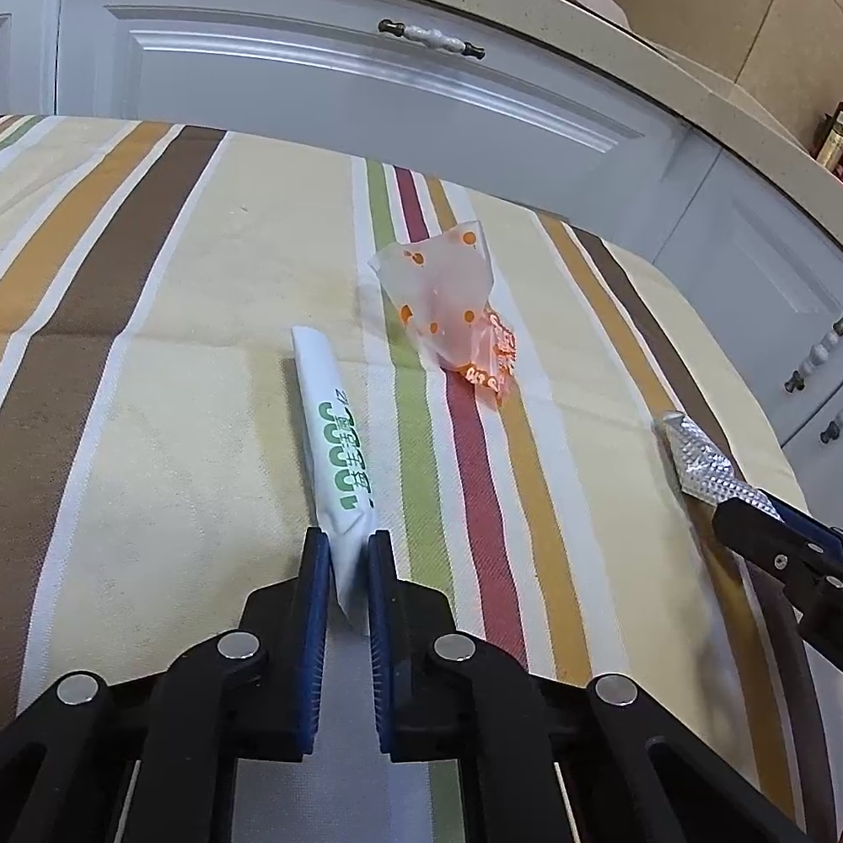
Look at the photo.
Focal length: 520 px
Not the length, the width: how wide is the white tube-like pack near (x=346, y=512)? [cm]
About 1.5 cm.

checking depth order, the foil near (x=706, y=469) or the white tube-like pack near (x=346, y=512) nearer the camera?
The white tube-like pack.

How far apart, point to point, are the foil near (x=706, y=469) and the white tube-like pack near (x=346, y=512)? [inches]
About 6.1 in.

